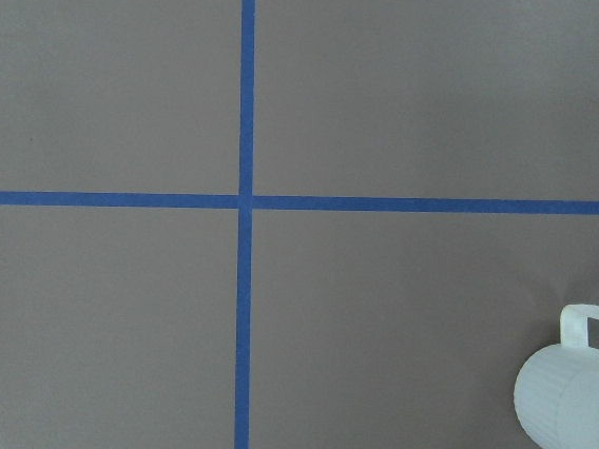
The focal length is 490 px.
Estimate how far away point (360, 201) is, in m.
0.355
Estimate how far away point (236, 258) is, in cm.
35.1
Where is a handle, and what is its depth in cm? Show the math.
Location: (574, 317)
Edge pixels: (579, 305), (579, 347)
Apparent span = 347 − 305 = 42 px
Actual span ≈ 2.8 cm
Depth = focal length × actual span / apparent span = 490 × 2.8 / 42 = 32.7 cm
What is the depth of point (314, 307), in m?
0.348
